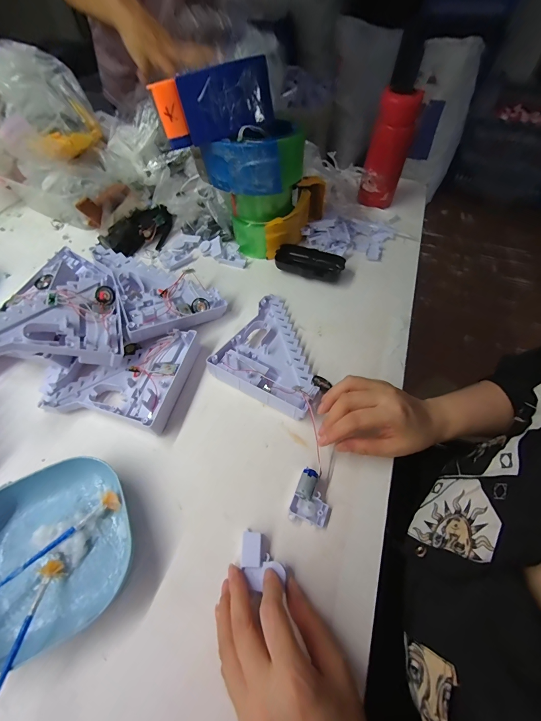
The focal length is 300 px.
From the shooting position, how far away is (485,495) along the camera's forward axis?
0.831ft

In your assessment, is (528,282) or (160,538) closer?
(160,538)

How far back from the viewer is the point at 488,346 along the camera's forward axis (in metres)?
1.302

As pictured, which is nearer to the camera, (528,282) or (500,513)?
(500,513)

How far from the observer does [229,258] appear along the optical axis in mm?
516

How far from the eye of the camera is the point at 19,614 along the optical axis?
25.3cm

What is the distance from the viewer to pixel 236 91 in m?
0.370

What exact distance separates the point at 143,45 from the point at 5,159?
0.325 metres

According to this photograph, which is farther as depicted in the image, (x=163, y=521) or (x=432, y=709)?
(x=163, y=521)

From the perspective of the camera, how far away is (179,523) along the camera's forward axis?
297 mm

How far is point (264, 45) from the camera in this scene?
0.568m

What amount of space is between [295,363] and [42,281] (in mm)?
354

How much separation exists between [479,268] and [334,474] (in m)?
1.669

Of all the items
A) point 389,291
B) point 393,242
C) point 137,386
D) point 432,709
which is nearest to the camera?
point 432,709

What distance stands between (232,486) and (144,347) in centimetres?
21.6

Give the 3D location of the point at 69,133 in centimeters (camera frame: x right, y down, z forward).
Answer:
(-35.8, -40.5, 54.0)

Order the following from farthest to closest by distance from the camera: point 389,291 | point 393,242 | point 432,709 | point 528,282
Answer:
point 528,282
point 393,242
point 389,291
point 432,709

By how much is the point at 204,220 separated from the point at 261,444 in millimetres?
409

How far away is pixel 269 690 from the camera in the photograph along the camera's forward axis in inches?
7.52

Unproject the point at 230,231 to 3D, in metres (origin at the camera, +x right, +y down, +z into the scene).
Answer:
(-0.070, -0.228, 0.534)

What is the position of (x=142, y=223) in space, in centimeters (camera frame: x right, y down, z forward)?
(-21.9, -23.4, 51.6)

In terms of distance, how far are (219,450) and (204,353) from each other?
0.463 feet

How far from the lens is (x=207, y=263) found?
518 mm
